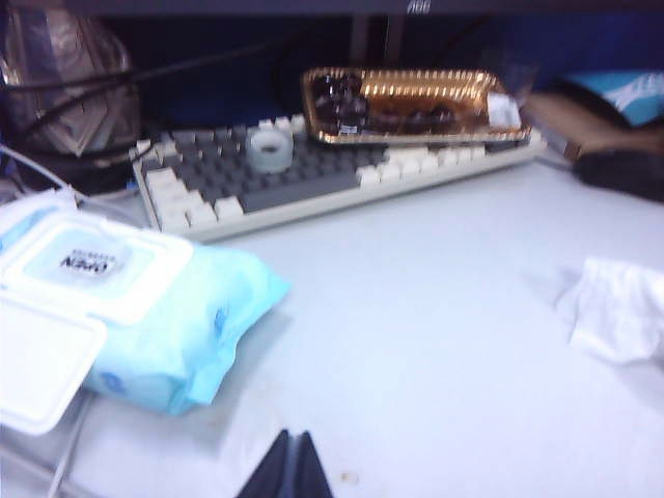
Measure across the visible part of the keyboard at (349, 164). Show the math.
Actual span ≈ 44.0 cm
Edge pixels: (140, 192), (543, 140)
Span in the image = √((543 - 140)² + (192 - 140)²) = 406 px
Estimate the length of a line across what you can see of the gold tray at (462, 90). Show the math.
Actual span ≈ 20.6 cm
Edge pixels: (304, 105), (487, 105)
Span in the image = 487 - 304 = 183 px
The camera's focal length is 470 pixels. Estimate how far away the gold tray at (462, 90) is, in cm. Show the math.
Depth = focal length × actual span / span in the image = 470 × 20.6 / 183 = 52.9 cm
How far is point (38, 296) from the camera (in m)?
0.289
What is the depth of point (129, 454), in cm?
27.2
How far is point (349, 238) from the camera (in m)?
0.447
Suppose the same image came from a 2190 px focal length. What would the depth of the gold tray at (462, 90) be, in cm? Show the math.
Depth = focal length × actual span / span in the image = 2190 × 20.6 / 183 = 246.5 cm
